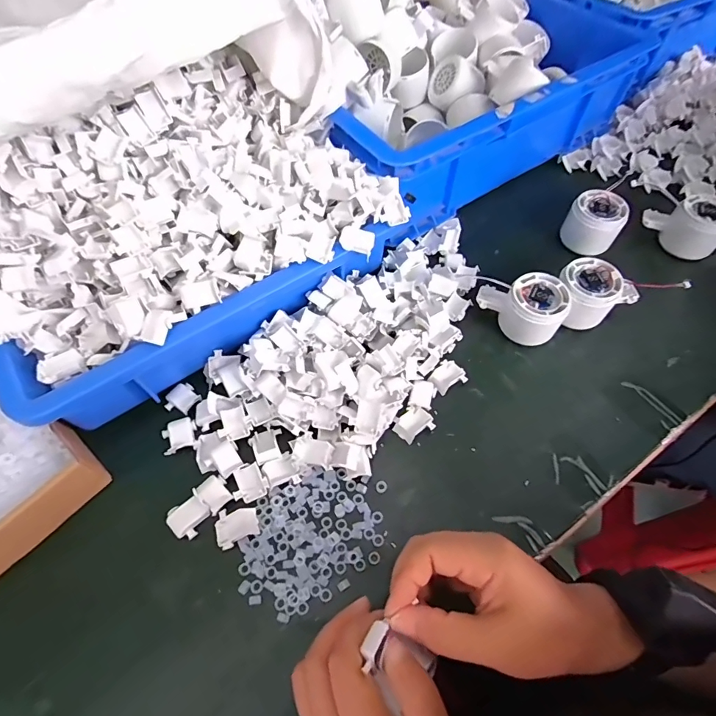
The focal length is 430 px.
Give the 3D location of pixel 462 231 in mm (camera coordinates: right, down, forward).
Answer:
(127, -154, 517)

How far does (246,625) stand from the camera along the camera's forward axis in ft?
1.034

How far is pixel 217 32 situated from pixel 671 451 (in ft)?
2.400

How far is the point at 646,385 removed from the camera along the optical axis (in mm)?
420

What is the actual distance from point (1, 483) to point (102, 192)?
0.245 m

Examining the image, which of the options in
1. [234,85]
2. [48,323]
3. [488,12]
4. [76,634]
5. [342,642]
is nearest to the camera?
[342,642]

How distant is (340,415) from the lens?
1.237 ft

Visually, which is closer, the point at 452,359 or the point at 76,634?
the point at 76,634

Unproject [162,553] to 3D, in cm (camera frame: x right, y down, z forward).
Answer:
(-15.5, 15.5, 33.9)

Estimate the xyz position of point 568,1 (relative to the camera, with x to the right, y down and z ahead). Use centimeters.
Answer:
(28.5, -48.3, 57.7)

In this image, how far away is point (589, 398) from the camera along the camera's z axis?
1.363ft

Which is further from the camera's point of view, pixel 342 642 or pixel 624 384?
pixel 624 384

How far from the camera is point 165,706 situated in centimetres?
29.8

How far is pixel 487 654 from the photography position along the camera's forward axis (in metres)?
0.239

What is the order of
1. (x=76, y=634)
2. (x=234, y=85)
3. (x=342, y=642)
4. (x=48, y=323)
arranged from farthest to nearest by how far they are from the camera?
(x=234, y=85) → (x=48, y=323) → (x=76, y=634) → (x=342, y=642)

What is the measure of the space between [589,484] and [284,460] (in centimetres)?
26.2

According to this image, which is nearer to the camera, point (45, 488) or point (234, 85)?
point (45, 488)

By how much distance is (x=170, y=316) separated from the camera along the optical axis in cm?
34.4

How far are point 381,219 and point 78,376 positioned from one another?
0.960ft

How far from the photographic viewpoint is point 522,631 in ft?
0.796

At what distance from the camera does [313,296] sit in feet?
1.362

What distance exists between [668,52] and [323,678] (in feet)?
2.945

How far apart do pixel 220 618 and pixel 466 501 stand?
0.212 metres
